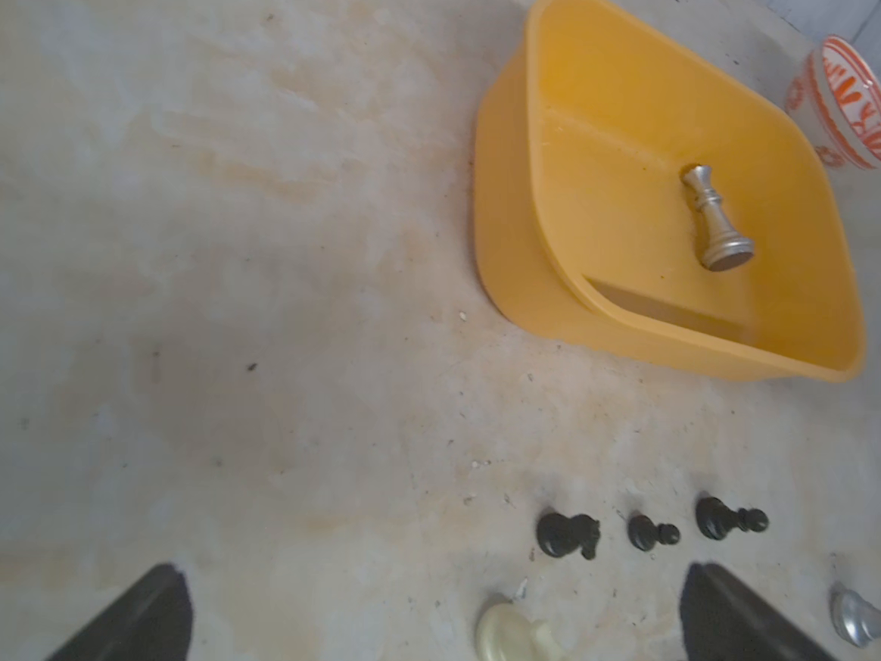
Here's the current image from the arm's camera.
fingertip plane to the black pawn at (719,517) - 127 millimeters
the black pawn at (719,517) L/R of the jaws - right
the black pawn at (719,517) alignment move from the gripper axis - right 160 millimeters and down 135 millimeters
